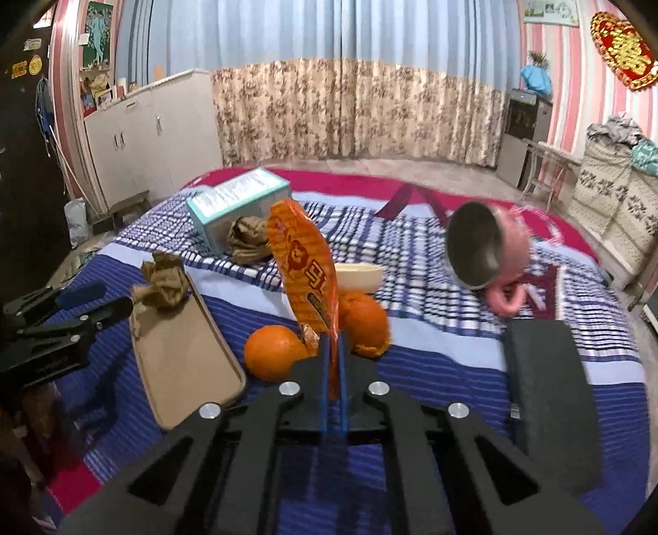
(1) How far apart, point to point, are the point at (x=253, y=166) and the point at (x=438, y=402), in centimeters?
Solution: 228.6 cm
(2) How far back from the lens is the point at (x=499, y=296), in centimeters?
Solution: 18.1 cm
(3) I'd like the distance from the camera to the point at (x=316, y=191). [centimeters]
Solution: 34.1 cm
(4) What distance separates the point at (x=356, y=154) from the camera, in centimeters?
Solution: 214.5 cm
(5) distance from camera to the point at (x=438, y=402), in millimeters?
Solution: 138 mm
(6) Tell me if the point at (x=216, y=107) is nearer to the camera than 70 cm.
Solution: No
